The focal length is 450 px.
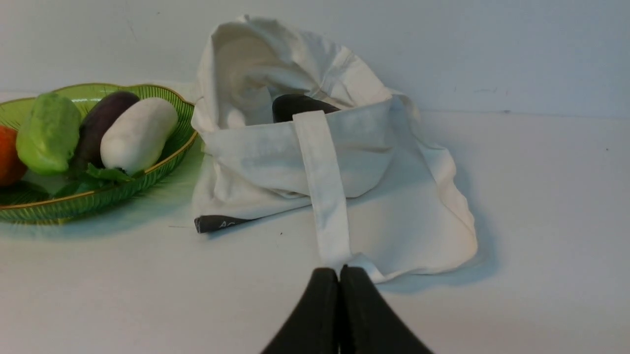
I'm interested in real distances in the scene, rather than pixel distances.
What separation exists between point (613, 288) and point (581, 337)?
0.963ft

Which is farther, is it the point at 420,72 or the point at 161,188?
the point at 420,72

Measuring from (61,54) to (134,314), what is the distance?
42.6 centimetres

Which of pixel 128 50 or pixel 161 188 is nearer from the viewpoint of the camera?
pixel 161 188

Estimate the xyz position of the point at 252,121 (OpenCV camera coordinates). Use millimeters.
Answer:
(-64, -63, 462)

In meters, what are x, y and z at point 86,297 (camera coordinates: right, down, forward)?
(-0.154, 0.078, 0.302)

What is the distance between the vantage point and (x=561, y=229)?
1.223 ft

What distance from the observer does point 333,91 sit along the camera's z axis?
494mm

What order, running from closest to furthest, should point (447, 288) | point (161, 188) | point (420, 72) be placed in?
1. point (447, 288)
2. point (161, 188)
3. point (420, 72)

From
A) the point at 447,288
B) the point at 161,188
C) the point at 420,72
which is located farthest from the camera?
the point at 420,72

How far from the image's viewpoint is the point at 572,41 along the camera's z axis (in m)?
0.495

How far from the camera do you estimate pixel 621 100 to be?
530mm

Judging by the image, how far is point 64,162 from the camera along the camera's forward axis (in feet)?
1.167

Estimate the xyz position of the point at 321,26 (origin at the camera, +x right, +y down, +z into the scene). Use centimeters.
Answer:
(0.8, -18.0, 51.5)

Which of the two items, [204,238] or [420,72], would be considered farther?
[420,72]

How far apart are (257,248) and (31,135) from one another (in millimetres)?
204

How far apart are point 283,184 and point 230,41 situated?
16.6cm

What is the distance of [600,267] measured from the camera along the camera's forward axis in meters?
0.339

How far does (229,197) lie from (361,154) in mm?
125

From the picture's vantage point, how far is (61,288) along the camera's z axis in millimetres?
308

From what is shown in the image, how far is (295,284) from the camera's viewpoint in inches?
12.43

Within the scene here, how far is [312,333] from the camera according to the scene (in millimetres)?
74

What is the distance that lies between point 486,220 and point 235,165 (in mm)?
217
